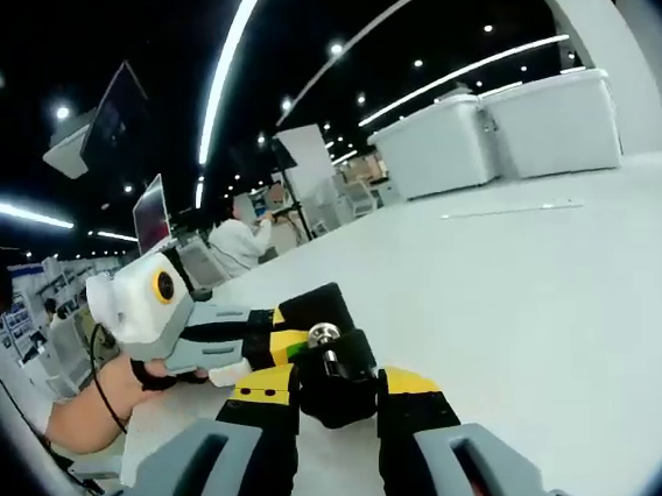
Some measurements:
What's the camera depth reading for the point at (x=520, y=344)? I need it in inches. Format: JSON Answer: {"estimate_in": 4.3}
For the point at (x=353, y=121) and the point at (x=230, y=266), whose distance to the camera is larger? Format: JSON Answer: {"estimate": "point at (x=353, y=121)"}
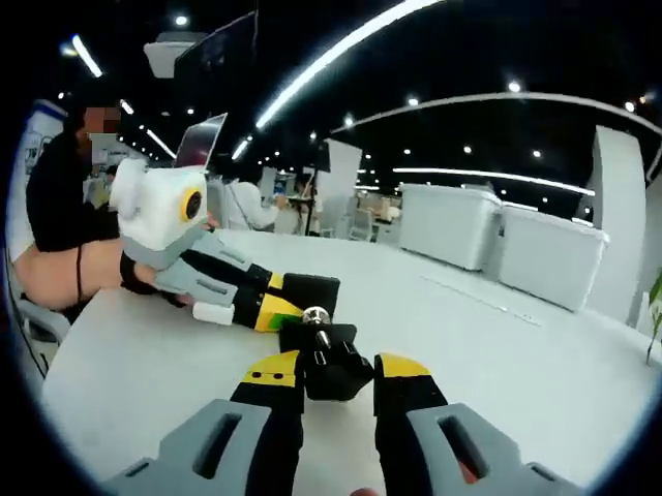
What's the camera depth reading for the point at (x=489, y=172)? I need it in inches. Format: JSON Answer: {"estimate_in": 155.3}
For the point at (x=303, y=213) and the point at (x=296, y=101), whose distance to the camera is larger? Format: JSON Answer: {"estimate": "point at (x=296, y=101)"}
